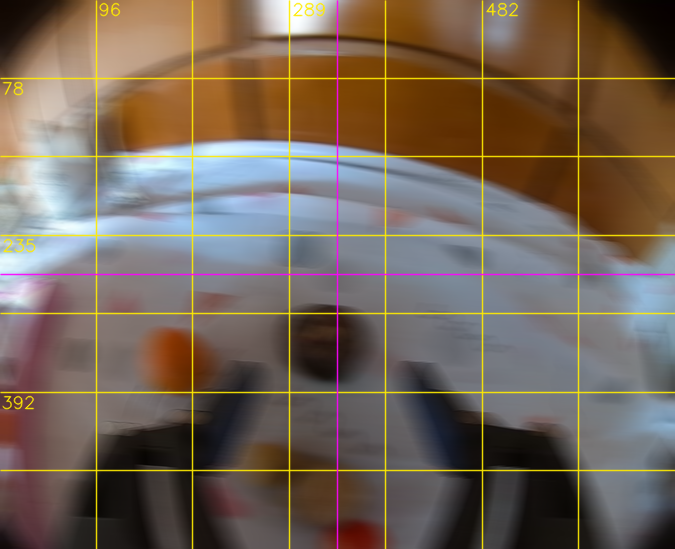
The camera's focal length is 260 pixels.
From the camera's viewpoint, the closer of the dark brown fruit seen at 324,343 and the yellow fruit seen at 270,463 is the yellow fruit.
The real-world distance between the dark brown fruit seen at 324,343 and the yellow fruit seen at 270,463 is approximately 0.069 m.
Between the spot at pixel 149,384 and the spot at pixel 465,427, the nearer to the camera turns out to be the spot at pixel 465,427.
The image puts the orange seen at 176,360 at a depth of 0.116 m.
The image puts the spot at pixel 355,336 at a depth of 0.143 m.
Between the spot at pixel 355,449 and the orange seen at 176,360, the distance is 0.108 m.
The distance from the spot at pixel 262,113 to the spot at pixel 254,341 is 0.263 m.
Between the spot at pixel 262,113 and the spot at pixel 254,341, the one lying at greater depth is the spot at pixel 262,113.
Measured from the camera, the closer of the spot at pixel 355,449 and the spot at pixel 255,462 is the spot at pixel 255,462.
